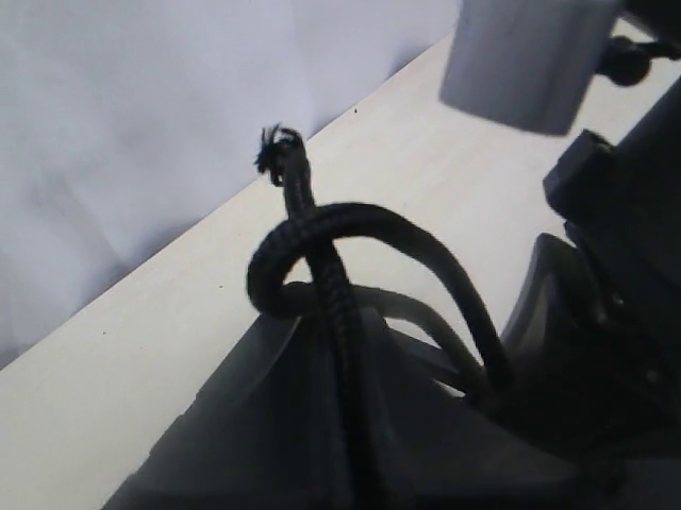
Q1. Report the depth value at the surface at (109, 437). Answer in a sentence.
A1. The surface at (109, 437) lies at roughly 387 mm from the camera.

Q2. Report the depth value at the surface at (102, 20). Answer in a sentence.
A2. The surface at (102, 20) lies at roughly 412 mm from the camera.

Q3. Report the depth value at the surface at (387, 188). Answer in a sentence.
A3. The surface at (387, 188) lies at roughly 529 mm from the camera.

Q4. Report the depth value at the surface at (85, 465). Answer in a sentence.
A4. The surface at (85, 465) lies at roughly 374 mm from the camera.

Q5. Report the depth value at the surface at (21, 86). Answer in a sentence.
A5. The surface at (21, 86) lies at roughly 388 mm from the camera.

